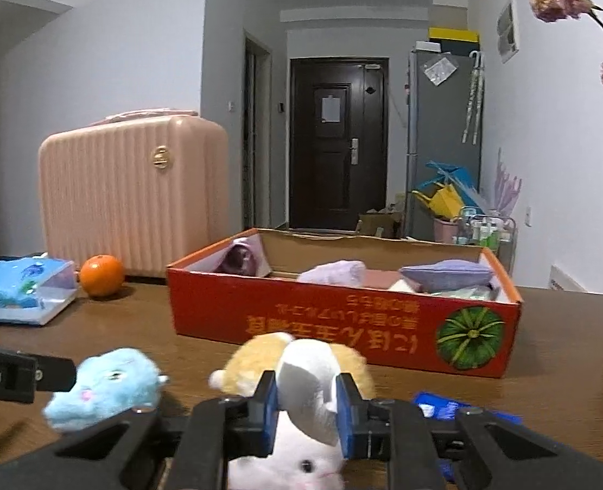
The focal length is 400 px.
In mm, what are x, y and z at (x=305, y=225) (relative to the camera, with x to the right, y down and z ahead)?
(47, -247, 5040)

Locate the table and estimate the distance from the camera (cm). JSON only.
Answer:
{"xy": [577, 384], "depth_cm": 28.6}

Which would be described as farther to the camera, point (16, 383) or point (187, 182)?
point (187, 182)

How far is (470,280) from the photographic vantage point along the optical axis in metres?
0.374

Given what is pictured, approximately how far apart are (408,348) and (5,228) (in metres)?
4.359

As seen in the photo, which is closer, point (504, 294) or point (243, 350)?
point (243, 350)

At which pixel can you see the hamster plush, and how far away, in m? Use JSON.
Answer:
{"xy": [306, 384], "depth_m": 0.134}

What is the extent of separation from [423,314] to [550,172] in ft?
4.816

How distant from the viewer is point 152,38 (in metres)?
2.628

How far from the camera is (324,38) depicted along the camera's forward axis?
14.469 ft

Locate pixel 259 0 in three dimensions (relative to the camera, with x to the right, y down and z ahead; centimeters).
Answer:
(-43.0, -249.5, 354.6)

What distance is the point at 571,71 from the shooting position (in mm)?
1121

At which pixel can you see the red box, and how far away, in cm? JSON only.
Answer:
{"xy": [344, 324], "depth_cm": 33.8}

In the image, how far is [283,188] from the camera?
15.632 feet

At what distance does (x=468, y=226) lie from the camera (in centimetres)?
195.1

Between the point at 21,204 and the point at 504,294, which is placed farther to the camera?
the point at 21,204

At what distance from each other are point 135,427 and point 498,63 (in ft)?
8.888

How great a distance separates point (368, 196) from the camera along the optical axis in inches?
188.86

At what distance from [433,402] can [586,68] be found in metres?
1.344

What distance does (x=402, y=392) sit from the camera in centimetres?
29.5
